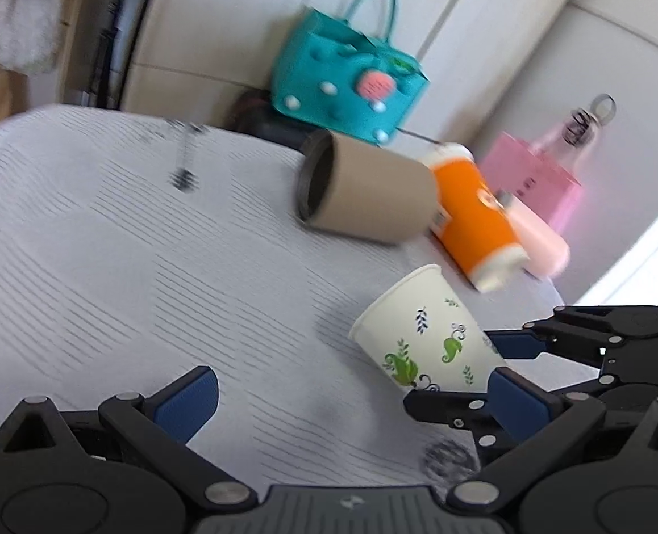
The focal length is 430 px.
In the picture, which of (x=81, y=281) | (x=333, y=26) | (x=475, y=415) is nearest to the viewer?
(x=475, y=415)

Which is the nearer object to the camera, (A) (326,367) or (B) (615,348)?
(B) (615,348)

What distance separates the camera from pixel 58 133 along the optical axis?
0.892ft

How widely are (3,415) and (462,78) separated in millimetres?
1250

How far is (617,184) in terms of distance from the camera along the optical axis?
0.828 metres

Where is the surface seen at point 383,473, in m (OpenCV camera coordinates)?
(0.029, 0.113, 0.211)

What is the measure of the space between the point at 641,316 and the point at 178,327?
0.843 ft

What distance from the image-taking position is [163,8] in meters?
0.737

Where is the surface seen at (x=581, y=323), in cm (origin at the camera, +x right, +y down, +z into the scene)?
(14.7, 3.3, 21.6)

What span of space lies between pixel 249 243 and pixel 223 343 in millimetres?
87

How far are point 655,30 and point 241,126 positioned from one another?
3.513 feet

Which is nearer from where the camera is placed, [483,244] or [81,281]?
[81,281]

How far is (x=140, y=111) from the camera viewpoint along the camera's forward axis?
0.899 m

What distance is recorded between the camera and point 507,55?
1.065m

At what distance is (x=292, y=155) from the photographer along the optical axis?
406 millimetres

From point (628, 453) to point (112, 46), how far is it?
50.83 inches

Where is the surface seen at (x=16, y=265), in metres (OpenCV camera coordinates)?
(-0.176, -0.001, 0.190)

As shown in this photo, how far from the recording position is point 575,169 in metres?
0.925

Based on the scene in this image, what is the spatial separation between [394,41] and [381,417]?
0.985m

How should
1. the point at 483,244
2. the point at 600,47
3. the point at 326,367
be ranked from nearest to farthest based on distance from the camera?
the point at 326,367 < the point at 483,244 < the point at 600,47

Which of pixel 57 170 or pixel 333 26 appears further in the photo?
pixel 333 26

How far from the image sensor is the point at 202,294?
0.244 m

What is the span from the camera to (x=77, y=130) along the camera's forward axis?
0.286 metres
